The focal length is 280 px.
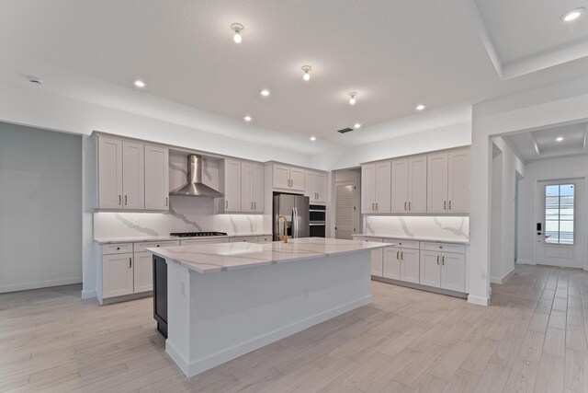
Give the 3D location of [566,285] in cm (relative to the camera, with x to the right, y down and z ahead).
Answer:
(505, 165, 521)

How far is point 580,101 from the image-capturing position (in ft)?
11.0

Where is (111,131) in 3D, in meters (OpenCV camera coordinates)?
(-2.98, -1.06, 4.59)

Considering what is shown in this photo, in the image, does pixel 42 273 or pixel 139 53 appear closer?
pixel 139 53

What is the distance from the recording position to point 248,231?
630 cm

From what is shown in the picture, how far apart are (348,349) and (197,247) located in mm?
1887

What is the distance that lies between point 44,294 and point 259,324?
4.03 metres

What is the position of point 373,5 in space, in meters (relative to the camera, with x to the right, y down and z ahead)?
(0.62, -1.49, 2.20)

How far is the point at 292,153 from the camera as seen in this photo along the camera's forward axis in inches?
297

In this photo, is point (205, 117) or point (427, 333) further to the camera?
point (205, 117)

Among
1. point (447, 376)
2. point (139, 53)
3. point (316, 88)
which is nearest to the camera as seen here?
point (447, 376)

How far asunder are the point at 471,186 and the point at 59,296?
6.59 metres

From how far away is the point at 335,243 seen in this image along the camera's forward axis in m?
3.70

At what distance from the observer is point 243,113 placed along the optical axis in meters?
4.56

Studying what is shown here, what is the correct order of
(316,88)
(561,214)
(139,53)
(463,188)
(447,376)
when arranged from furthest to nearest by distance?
(561,214) > (463,188) > (316,88) > (139,53) > (447,376)

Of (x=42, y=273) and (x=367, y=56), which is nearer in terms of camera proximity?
(x=367, y=56)

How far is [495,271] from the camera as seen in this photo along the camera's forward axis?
5.55m

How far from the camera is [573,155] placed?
22.3ft

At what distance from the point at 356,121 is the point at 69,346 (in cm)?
487

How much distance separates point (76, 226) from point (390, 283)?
6033 millimetres

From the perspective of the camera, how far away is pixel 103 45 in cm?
275

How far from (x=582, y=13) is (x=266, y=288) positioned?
385 cm

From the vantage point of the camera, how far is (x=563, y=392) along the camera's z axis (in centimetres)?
211
